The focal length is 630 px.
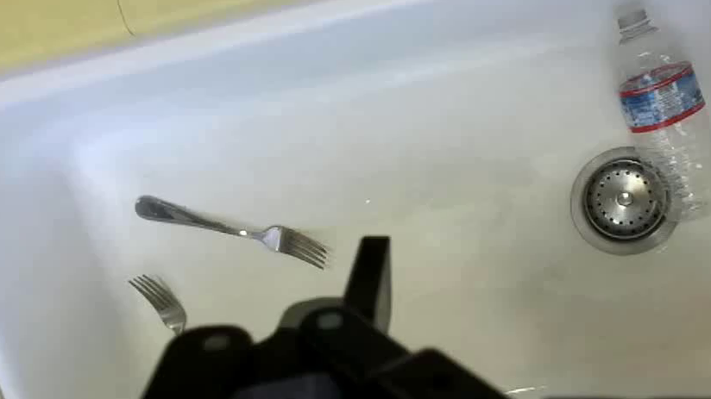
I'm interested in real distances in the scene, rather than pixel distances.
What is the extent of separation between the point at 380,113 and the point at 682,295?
1.180ft

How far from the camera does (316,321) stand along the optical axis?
116mm

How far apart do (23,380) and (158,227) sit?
18.1cm

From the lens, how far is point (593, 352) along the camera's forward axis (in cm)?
65.0

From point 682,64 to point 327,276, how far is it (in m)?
0.40

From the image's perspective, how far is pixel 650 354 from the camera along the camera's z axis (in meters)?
0.64

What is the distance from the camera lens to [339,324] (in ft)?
0.38

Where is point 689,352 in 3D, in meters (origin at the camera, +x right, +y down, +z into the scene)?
(0.349, 0.161, 0.625)

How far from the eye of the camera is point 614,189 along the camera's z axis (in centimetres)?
60.2

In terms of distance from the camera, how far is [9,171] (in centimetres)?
62.1

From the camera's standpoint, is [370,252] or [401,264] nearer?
[370,252]

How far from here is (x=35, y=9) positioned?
1.596ft

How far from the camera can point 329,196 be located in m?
0.65

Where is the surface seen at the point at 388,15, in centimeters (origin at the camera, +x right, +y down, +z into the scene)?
(2.5, -13.8, 47.3)

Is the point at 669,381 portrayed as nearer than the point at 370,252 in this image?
No

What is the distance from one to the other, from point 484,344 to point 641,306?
0.556ft

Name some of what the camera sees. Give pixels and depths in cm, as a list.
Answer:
- drain (625, 201): 60.3 cm
- white sink (434, 130): 61.4 cm
- plastic bottle (661, 101): 52.1 cm
